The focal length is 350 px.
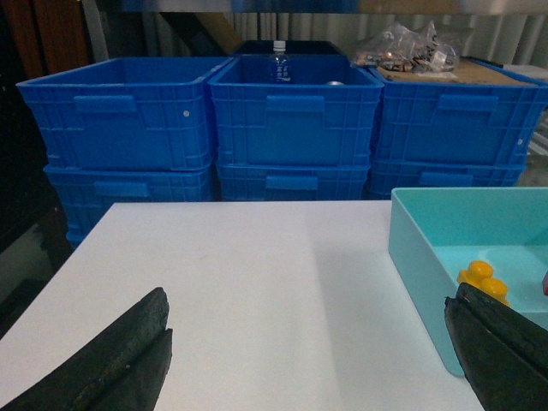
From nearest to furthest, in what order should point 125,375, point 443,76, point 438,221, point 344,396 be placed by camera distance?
1. point 125,375
2. point 344,396
3. point 438,221
4. point 443,76

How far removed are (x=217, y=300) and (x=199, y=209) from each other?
0.781ft

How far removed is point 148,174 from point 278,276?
33.4 centimetres

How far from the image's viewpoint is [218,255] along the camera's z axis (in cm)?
51.9

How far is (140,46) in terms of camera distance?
1.17m

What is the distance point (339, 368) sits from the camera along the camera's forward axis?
35.3 cm

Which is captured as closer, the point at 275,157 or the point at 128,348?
the point at 128,348

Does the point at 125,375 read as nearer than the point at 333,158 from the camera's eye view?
Yes

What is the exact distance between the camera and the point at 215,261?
0.51 m

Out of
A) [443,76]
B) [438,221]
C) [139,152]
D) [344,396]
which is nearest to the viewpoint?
[344,396]

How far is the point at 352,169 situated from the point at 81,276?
0.49 meters

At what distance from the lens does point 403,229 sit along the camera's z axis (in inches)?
17.51

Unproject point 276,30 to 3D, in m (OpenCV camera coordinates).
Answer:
(-0.037, -1.032, 1.920)

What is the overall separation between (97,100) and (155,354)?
1.956 feet

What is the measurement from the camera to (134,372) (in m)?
0.08

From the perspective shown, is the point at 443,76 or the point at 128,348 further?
the point at 443,76

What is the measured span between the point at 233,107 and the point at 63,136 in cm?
30.6

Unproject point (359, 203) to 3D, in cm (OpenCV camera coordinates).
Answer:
(14.4, -2.2, 65.6)

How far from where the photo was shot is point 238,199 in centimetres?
72.1

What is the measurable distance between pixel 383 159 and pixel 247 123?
283 mm

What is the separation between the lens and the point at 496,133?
0.67 meters

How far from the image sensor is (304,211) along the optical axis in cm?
62.9

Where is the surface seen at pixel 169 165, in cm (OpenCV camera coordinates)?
(-20.9, -9.1, 63.7)
